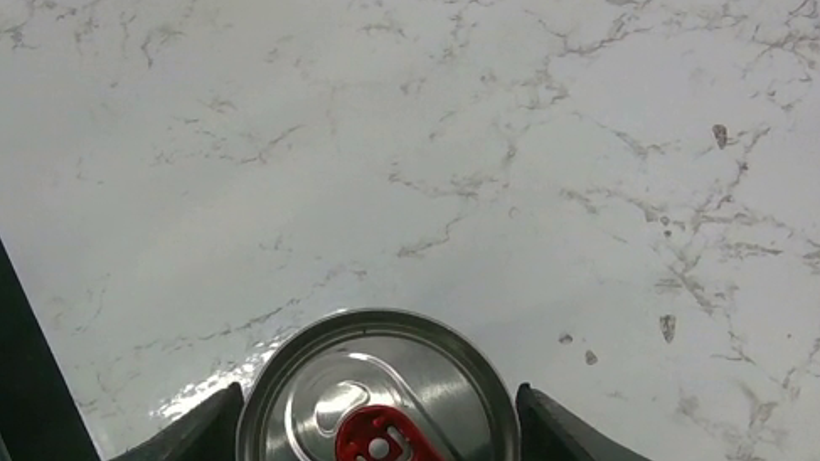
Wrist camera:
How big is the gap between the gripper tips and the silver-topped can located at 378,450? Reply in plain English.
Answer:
Straight-line range from the fingertips to the silver-topped can located at 378,450: 0.028 m.
